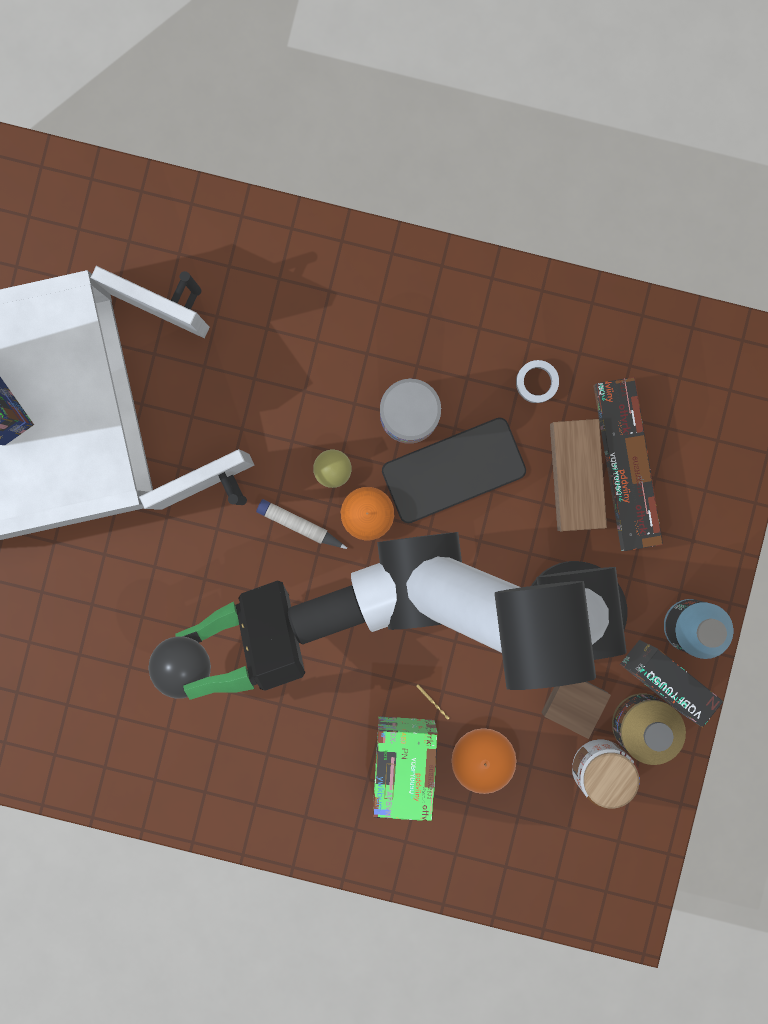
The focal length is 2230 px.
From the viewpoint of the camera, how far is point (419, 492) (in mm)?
2502

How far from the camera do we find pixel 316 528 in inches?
98.24

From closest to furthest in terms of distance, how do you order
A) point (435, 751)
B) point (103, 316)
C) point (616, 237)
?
point (435, 751), point (103, 316), point (616, 237)

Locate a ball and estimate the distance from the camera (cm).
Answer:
(332,468), 246.7 cm

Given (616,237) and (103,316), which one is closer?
(103,316)

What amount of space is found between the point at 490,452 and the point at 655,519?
0.653ft

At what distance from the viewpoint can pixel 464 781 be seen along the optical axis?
8.061 feet

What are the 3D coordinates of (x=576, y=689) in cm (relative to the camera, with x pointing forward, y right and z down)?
(245.5, 21.2, 19.6)

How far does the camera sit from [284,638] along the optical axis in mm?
2358

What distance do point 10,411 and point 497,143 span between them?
44.34 inches

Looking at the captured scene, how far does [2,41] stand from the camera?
311.7cm

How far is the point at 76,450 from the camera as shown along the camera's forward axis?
2.328 m

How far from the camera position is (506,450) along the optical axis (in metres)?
2.502

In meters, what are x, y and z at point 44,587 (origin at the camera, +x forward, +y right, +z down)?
(2.510, -0.382, 0.085)

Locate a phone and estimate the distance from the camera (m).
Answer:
[454,470], 2.502 m

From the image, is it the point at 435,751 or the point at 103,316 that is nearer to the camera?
the point at 435,751

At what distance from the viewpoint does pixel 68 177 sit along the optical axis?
2511 millimetres

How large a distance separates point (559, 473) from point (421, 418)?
0.176 m

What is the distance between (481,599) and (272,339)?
1.559 ft
